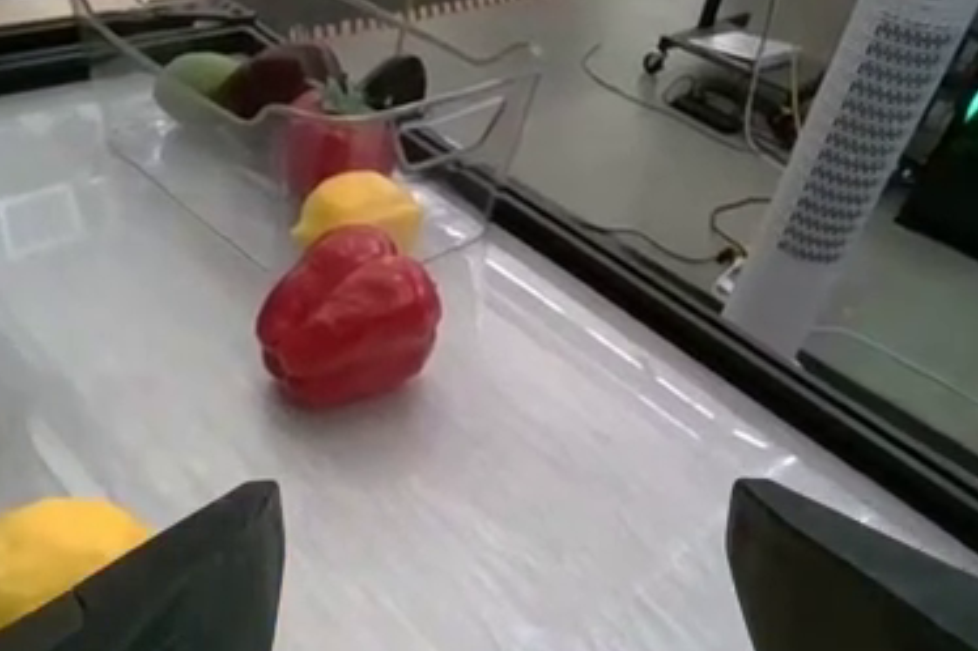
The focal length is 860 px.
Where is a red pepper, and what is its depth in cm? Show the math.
Position in the image: (351, 309)
Endpoints: (287, 397), (409, 257)
Size in the image = √((409 - 287)² + (397 - 257)²) = 186 px
Real size ≈ 8.0 cm
Depth = focal length · real size / size in the image = 860 · 8.0 / 186 = 37.0 cm
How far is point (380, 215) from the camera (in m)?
0.43
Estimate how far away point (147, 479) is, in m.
0.34
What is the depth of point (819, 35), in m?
3.27
